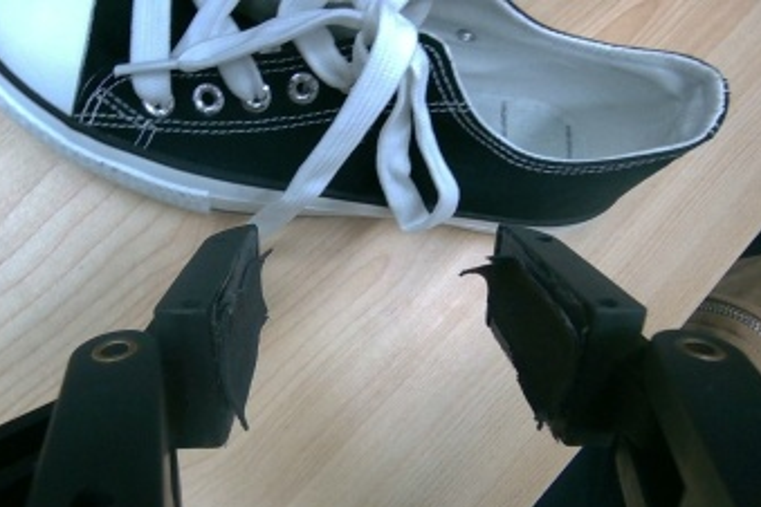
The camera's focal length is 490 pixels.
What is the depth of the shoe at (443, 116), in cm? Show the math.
Real size ~ 23.5 cm
Edge pixels: (16, 116), (721, 116)
Size in pixels = 721 - 16 = 705 px
Depth = focal length * real size / size in pixels = 490 * 23.5 / 705 = 16.3 cm
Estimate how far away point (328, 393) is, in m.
0.203
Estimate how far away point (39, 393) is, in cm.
18.4
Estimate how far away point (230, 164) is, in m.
0.168
